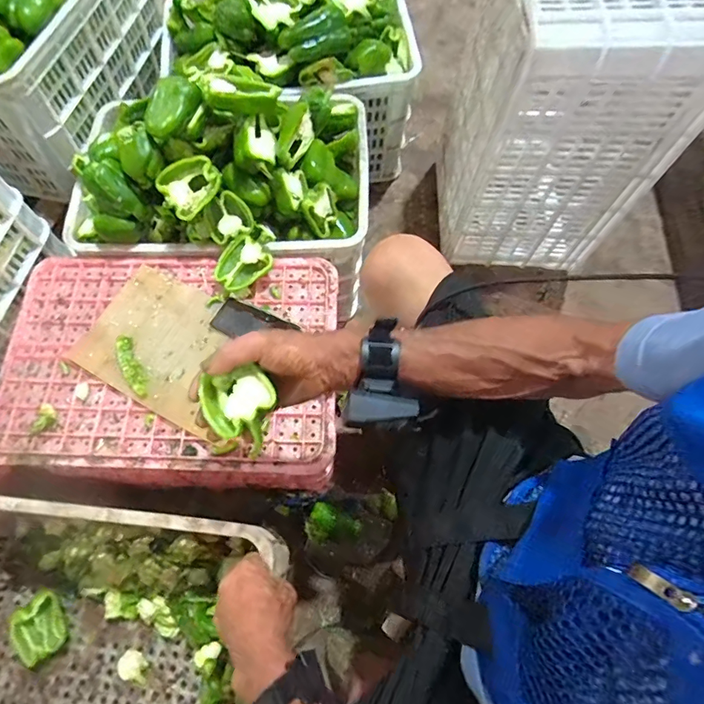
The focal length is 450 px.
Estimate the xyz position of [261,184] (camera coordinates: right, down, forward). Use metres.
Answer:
(-0.148, -0.267, 0.700)

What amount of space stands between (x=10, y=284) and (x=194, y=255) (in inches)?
12.10

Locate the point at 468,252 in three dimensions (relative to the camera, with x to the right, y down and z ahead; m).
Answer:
(0.240, -0.213, 0.978)

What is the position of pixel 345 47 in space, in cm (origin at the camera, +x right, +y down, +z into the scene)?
(-1.7, -59.0, 87.0)

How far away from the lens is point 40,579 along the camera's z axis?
766mm

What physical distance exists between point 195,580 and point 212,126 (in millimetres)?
740

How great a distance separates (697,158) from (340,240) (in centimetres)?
82.3

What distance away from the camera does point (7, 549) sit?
721 mm

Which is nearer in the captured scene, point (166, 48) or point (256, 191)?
point (256, 191)

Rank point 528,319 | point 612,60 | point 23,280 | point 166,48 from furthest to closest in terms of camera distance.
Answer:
1. point 166,48
2. point 23,280
3. point 612,60
4. point 528,319

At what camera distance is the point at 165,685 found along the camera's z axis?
70.0 centimetres

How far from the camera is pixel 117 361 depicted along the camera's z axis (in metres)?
0.642

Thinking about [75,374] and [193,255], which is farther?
[193,255]

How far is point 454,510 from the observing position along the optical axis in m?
0.465

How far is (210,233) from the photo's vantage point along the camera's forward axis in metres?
0.697

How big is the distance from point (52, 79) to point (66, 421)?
22.81 inches

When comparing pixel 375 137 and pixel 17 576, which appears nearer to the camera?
pixel 17 576

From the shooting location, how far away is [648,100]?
66.0 centimetres

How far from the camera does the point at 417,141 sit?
1253 mm

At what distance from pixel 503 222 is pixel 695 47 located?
1.180 ft

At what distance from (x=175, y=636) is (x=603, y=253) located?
1.186 meters

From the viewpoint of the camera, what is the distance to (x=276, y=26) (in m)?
0.814

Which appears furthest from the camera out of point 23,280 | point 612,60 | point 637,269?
point 637,269
